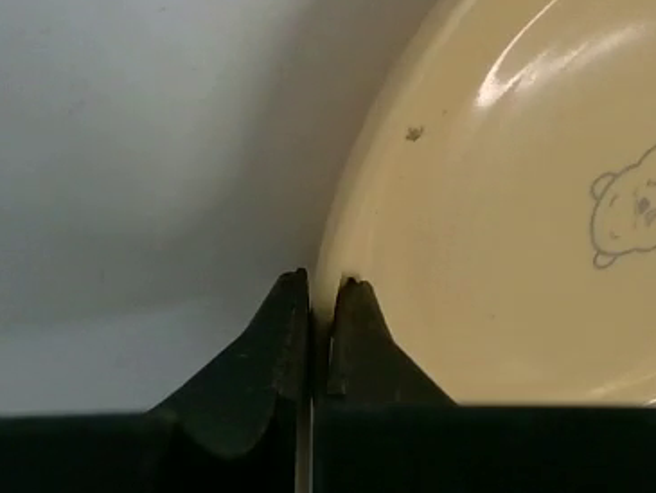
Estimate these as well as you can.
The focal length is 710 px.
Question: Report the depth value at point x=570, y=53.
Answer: 13.9 centimeters

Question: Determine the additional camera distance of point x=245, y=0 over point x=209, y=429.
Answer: 4.2 centimeters

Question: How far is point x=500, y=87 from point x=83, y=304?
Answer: 9.3 centimeters

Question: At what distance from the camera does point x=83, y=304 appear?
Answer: 14.1 centimeters

